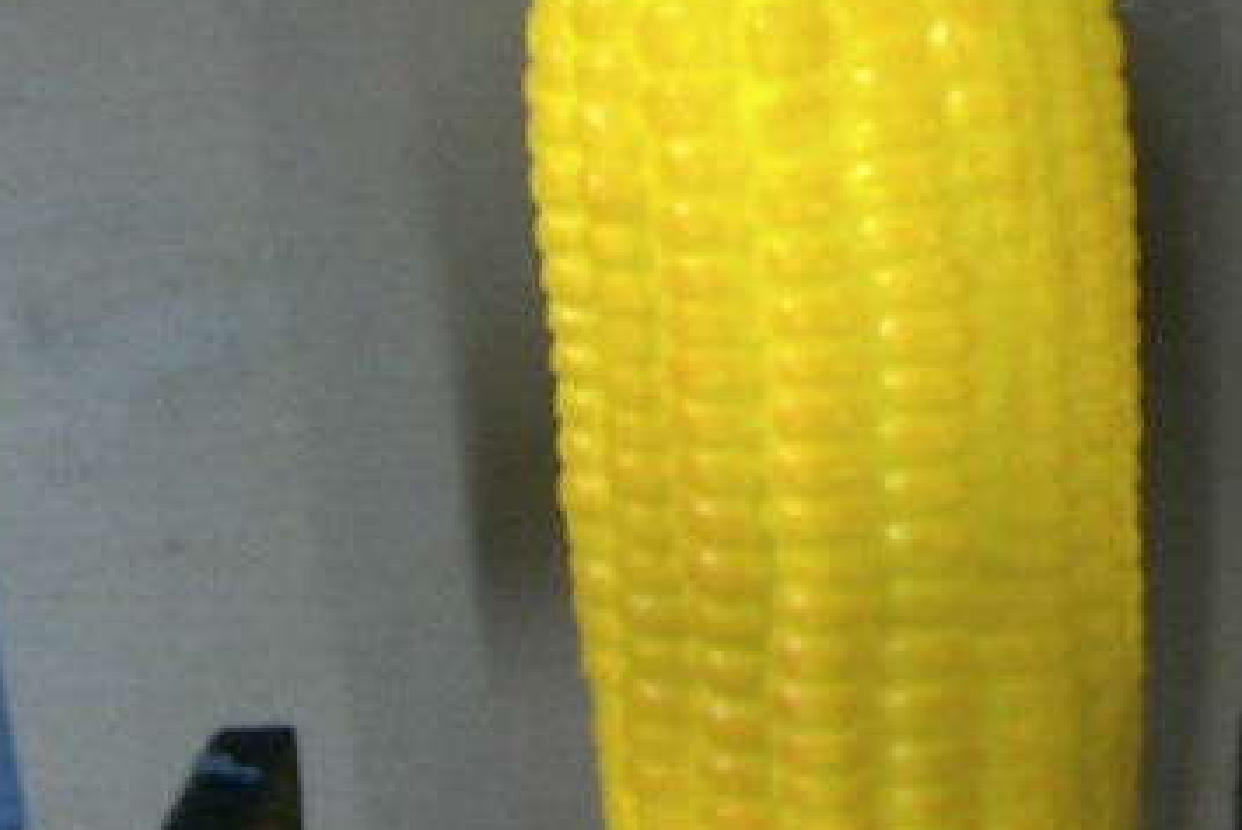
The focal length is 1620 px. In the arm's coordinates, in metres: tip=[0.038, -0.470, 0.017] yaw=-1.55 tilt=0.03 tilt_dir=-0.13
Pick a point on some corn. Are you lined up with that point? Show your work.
Corn: at (830, 148)
Where the gripper would land: (761, 765)
Error right in the image ≈ 0.004 m
Error up in the image ≈ 0.063 m
Image right, in the arm's axes = (cos(yaw), sin(yaw)) = (cos(-1.55), sin(-1.55)) = (0.021, -1.000)
Image up, in the arm's axes = (-sin(yaw), cos(yaw)) = (1.000, 0.021)
Move = error right · image right + error up · image up = 0.004 · (0.021, -1.000) + 0.063 · (1.000, 0.021) = (0.063, -0.003) m
Goal = tip + move = (0.038, -0.470) + (0.063, -0.003) = (0.101, -0.473) m
Distance to move = √(0.063² + (-0.003)²) = 0.063 m
Lined up (within 0.02 m)? 0.063 ≥ 0.02, so no
